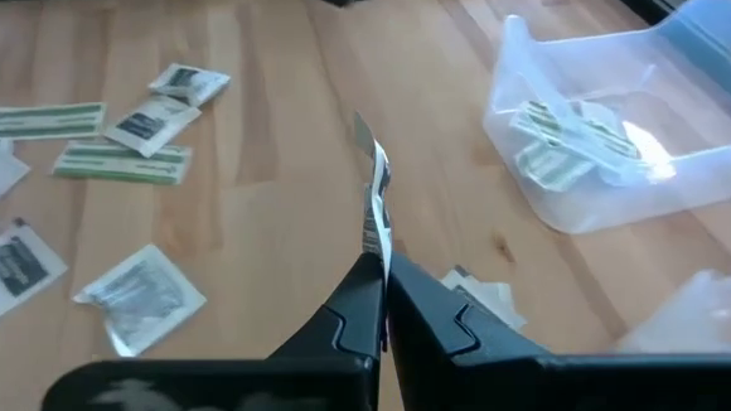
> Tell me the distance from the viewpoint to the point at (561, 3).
45.4 cm.
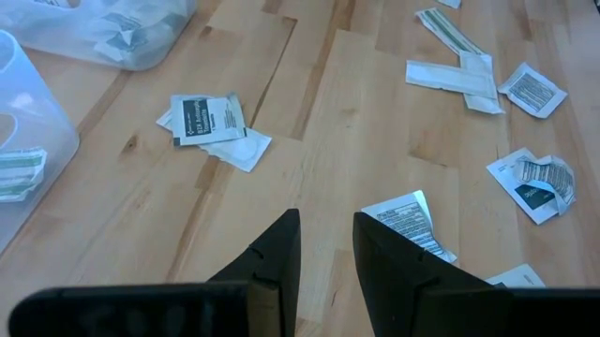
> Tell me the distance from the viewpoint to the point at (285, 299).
6.8 cm.
